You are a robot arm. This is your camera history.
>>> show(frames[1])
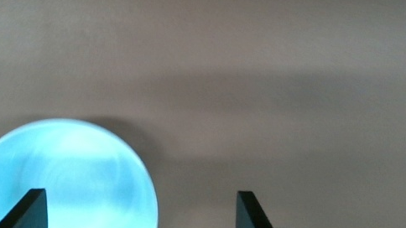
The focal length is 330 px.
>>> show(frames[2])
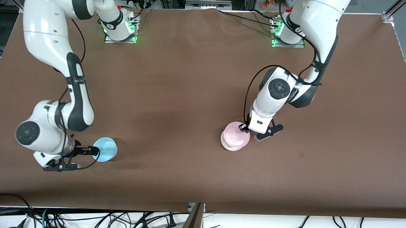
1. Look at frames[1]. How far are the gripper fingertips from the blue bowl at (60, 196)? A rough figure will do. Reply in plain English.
About 10 cm from the blue bowl at (60, 196).
